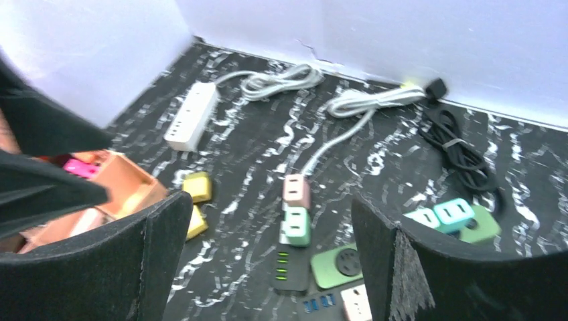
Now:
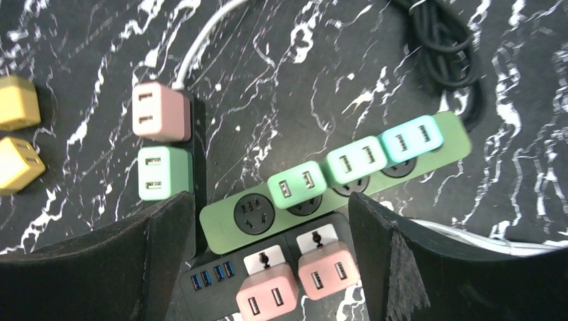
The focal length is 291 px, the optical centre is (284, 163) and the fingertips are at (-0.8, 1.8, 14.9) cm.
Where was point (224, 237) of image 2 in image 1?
[327, 276]
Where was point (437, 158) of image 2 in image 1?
[476, 234]
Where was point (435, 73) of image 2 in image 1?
[465, 182]
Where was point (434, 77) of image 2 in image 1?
[465, 185]
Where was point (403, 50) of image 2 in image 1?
[443, 170]
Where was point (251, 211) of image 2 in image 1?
[347, 259]
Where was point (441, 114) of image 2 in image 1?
[473, 206]
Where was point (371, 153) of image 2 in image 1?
[428, 218]
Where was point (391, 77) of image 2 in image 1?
[438, 187]
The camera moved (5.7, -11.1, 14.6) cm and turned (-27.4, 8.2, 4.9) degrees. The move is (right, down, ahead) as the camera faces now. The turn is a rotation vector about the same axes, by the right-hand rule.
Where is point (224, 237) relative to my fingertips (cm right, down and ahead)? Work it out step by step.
In image 1: (327, 276)
Lens distortion: small
With the camera's turn undone = (327, 276) rotated by (27.4, -8.2, -4.9) degrees = (286, 129)
Shift in y = 129 − 237 = -108 px
Pixels from centre = 129 − 163 = -34 px
Depth = (focal length × move down − pixels from centre × move ahead) / shift = (291 × (-11.1) − (-34) × 14.6) / (-108) = (-3230.1 − (-496.4)) / (-108) = -2733.7 / (-108) = 25.3 cm
Right of the camera = (x − centre x) × depth / focal length = (224 − 284) × 25.3 / 291 = -5.2 cm
Down from the camera = (y − centre y) × depth / focal length = (237 − 163) × 25.3 / 291 = 6.4 cm
Offset = (right, down, depth) − fingertips = (-5.2, 6.4, 25.3) − (-0.8, 1.8, 14.9) = (-4.4, 4.6, 10.4) cm
Would closing now pinch that exact spot? no
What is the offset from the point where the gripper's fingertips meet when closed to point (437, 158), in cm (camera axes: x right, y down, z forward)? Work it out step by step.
In image 1: (476, 234)
Lens distortion: small
With the camera's turn undone = (476, 234) rotated by (27.4, -8.2, -4.9) degrees = (422, 78)
Shift in y = 78 − 158 = -80 px
Pixels from centre = 78 − 163 = -85 px
Depth = (focal length × move down − pixels from centre × move ahead) / shift = (291 × (-11.1) − (-85) × 14.6) / (-80) = (-3230.1 − (-1241)) / (-80) = -1989.1 / (-80) = 24.9 cm
Right of the camera = (x − centre x) × depth / focal length = (437 − 284) × 24.9 / 291 = 13.1 cm
Down from the camera = (y − centre y) × depth / focal length = (158 − 163) × 24.9 / 291 = -0.4 cm
Offset = (right, down, depth) − fingertips = (13.1, -0.4, 24.9) − (-0.8, 1.8, 14.9) = (13.9, -2.2, 10.0) cm
Would closing now pinch that exact spot? no
